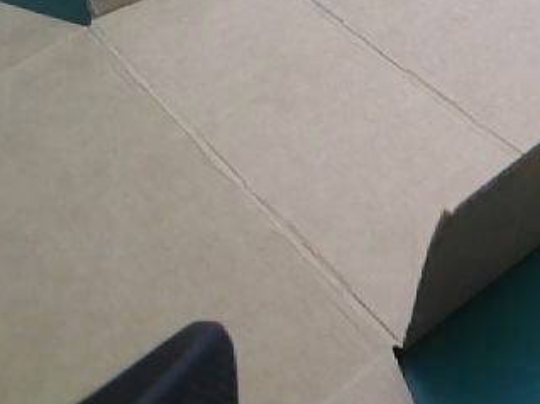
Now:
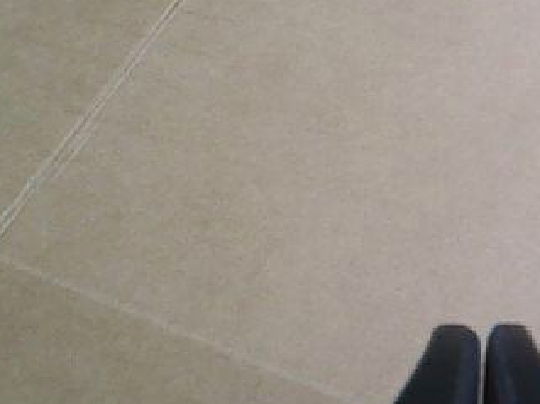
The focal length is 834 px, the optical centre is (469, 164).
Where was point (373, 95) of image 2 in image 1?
[250, 286]
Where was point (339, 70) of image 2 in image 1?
[211, 270]
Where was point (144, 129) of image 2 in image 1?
[15, 383]
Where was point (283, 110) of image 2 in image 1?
[160, 325]
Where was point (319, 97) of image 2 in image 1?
[195, 302]
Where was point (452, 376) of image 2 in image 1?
on the gripper
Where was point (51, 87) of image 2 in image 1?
out of view
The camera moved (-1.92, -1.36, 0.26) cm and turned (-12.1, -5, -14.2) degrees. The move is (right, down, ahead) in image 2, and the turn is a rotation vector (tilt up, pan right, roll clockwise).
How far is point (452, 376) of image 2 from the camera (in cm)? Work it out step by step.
Match in image 1: it moves with the camera, so can't triangulate
Depth by eye ≈ 10.1 cm
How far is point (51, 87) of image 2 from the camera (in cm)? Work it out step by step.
Match in image 1: out of view, so can't triangulate
Depth by eye ≈ 34.9 cm
